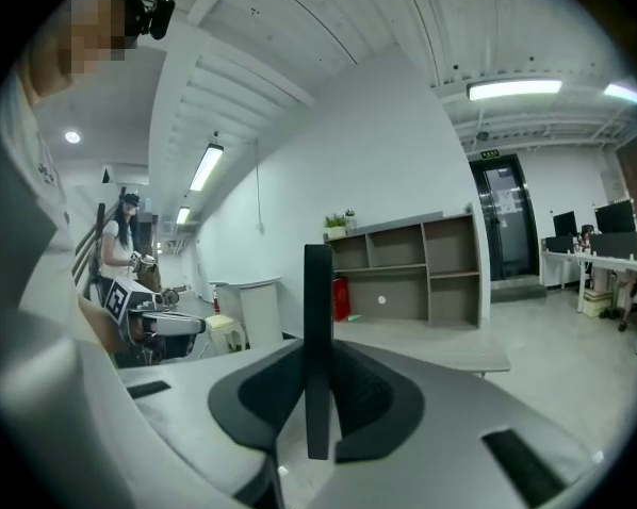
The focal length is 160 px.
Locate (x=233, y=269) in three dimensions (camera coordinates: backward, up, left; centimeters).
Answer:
(-234.0, -23.8, 131.9)

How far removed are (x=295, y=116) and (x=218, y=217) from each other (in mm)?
2199

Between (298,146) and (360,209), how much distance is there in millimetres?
935

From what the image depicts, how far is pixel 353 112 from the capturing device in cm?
100.3

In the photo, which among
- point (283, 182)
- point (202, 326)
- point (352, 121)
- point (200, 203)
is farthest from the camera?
point (200, 203)

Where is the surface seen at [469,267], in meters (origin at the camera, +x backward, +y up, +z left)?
(-0.653, -0.069, -0.790)

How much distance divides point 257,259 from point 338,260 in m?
1.13

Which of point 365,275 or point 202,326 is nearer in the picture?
point 202,326

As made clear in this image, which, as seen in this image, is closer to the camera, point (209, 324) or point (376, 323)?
point (376, 323)

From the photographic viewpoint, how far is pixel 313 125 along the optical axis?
1248 mm

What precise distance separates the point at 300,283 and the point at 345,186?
90.1 centimetres

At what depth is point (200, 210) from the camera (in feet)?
11.43

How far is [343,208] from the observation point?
1.13 m

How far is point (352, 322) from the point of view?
3.198 feet

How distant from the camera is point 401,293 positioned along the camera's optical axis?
0.90 meters

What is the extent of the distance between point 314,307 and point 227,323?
140.9 centimetres

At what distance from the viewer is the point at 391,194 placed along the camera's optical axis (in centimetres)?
90.7

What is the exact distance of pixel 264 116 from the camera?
150.2 centimetres

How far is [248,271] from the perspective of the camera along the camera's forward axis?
2.03m

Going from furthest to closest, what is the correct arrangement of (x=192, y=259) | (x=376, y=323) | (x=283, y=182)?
(x=192, y=259)
(x=283, y=182)
(x=376, y=323)

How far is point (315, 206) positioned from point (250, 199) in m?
1.10

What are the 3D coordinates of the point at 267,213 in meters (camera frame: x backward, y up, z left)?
(-1.708, 0.453, 0.559)
